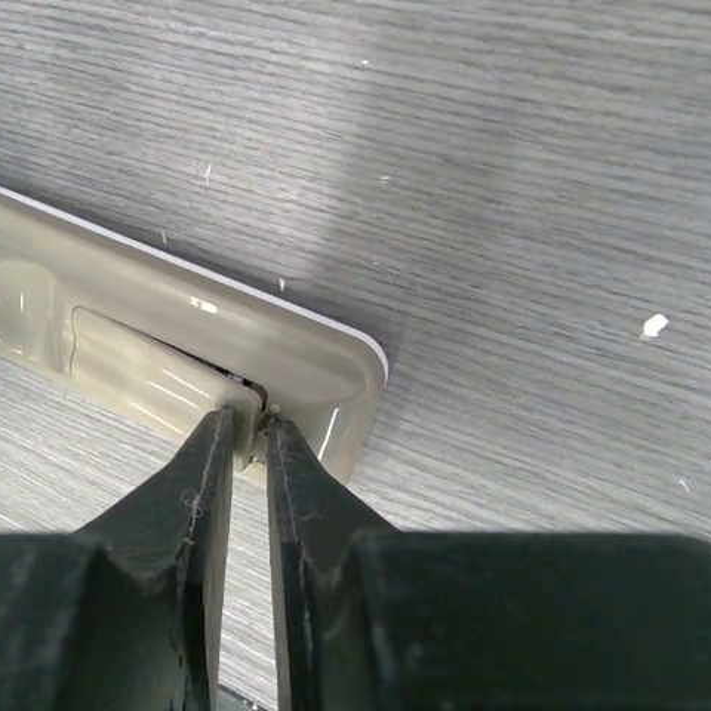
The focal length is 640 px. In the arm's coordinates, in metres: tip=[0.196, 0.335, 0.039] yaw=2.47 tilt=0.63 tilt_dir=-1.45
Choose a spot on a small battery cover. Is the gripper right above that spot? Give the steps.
Small battery cover: at (142, 362)
Going straight down, the gripper lands at: (295, 382)
Offset right in the image ≈ -0.032 m
Offset up in the image ≈ 0.009 m
Image right, in the arm's axes = (cos(yaw), sin(yaw)) = (cos(2.47), sin(2.47)) = (-0.783, 0.622)
Image up, in the arm's axes = (-sin(yaw), cos(yaw)) = (-0.622, -0.783)
Move = offset right · image right + offset up · image up = -0.032 · (-0.783, 0.622) + 0.009 · (-0.622, -0.783) = (0.019, -0.027) m
Target = tip + move = (0.196, 0.335) + (0.019, -0.027) = (0.215, 0.308) m
Distance to move = √(0.019² + (-0.027)²) = 0.033 m
Lined up (within 0.02 m)? 0.033 ≥ 0.02, so no
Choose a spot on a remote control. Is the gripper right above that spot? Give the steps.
Remote control: at (117, 282)
Going straight down, the gripper lands at: (295, 382)
Offset right in the image ≈ -0.040 m
Offset up in the image ≈ 0.028 m
Image right, in the arm's axes = (cos(yaw), sin(yaw)) = (cos(2.47), sin(2.47)) = (-0.783, 0.622)
Image up, in the arm's axes = (-sin(yaw), cos(yaw)) = (-0.622, -0.783)
Move = offset right · image right + offset up · image up = -0.040 · (-0.783, 0.622) + 0.028 · (-0.622, -0.783) = (0.014, -0.047) m
Target = tip + move = (0.196, 0.335) + (0.014, -0.047) = (0.210, 0.288) m
Distance to move = √(0.014² + (-0.047)²) = 0.049 m
Lined up (within 0.02 m)? 0.049 ≥ 0.02, so no
